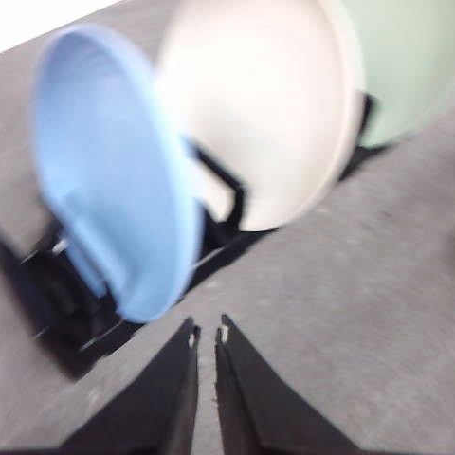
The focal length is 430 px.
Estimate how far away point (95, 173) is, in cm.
34.7
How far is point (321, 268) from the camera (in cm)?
36.6
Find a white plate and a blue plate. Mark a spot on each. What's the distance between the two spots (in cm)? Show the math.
White plate: pixel (262, 78), depth ≈ 34.8 cm
Blue plate: pixel (114, 170), depth ≈ 32.4 cm
Difference across the image ≈ 13.8 cm
Depth difference = 34.8 − 32.4 = 2.4 cm
Total distance = √(difference across the image² + depth difference²) = √(13.8² + 2.4²) = 14.0 cm
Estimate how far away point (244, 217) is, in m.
0.353
